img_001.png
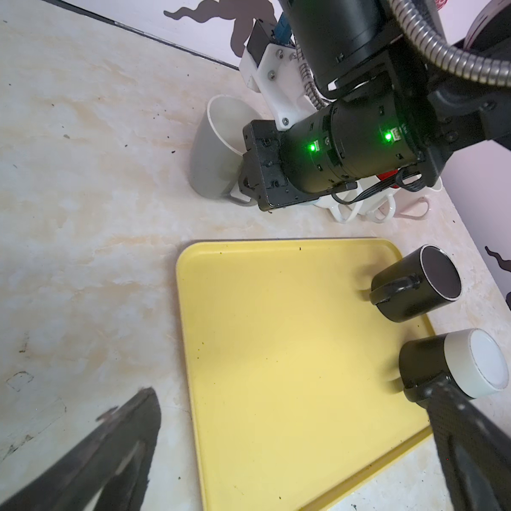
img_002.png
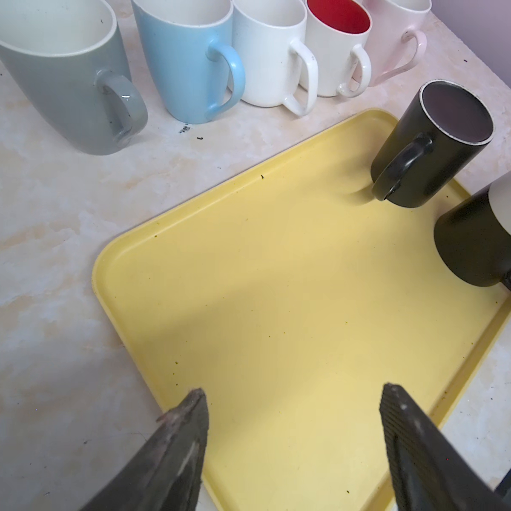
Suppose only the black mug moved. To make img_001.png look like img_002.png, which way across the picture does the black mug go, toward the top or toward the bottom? Toward the top
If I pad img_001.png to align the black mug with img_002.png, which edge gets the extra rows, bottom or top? Bottom
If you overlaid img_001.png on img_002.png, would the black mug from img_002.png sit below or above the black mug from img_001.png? Above
